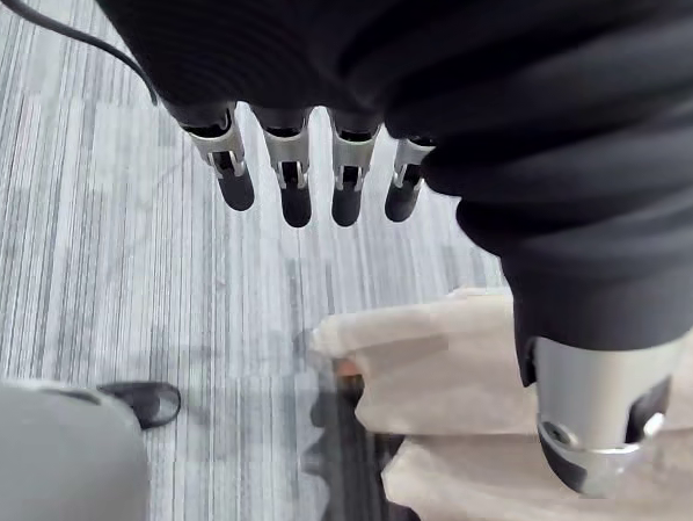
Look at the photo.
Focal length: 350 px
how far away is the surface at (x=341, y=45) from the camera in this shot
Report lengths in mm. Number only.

63

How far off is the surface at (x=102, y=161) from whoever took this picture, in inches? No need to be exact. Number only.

25

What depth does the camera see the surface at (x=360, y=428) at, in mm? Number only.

609

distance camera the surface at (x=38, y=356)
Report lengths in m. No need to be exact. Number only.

0.53

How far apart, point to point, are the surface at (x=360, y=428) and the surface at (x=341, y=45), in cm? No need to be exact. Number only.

64

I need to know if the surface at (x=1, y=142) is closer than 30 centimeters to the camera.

nope

